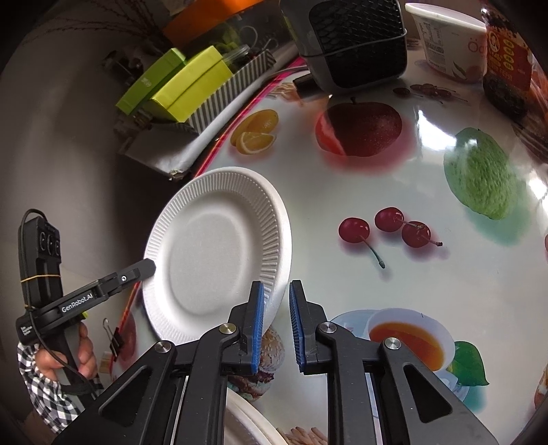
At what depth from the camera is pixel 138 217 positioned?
88.2 cm

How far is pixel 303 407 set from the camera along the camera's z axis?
9.9 centimetres

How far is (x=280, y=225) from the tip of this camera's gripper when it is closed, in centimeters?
4.2

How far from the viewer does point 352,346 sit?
0.06 meters

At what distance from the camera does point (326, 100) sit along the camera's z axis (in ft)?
0.64

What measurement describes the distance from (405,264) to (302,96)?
217 mm

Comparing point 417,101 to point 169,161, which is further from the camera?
point 169,161

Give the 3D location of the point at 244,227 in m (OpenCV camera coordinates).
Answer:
(-0.023, -0.004, 0.165)

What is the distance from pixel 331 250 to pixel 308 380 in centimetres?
8.7

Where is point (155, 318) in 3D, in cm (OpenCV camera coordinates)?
(-11.5, 8.3, 16.9)

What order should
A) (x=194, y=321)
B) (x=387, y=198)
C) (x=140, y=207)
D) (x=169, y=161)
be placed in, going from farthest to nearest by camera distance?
(x=140, y=207)
(x=169, y=161)
(x=194, y=321)
(x=387, y=198)

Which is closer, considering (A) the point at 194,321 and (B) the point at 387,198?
(B) the point at 387,198

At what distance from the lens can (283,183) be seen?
174 mm

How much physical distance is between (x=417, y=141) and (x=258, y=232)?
149mm

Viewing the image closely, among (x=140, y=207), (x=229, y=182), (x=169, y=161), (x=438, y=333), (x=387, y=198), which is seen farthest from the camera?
(x=140, y=207)

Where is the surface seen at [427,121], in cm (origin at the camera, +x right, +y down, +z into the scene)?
(13.6, -9.8, 13.0)

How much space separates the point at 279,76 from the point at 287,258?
0.30 m

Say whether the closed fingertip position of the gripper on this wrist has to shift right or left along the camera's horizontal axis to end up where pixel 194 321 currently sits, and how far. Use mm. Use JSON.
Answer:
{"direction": "left", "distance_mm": 67}

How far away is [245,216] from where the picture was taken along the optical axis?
167 millimetres

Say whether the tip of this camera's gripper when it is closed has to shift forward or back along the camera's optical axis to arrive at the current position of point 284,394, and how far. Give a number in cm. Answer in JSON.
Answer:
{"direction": "back", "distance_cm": 2.1}

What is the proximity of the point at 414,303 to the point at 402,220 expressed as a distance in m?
0.05

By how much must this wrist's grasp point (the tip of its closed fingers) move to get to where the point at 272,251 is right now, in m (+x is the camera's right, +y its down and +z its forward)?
(-0.002, -0.024, 0.007)

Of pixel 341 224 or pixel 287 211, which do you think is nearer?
pixel 341 224

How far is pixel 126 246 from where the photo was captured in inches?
34.68

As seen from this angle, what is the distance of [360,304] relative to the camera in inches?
4.43

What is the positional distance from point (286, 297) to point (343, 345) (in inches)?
2.90

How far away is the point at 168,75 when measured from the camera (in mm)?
259
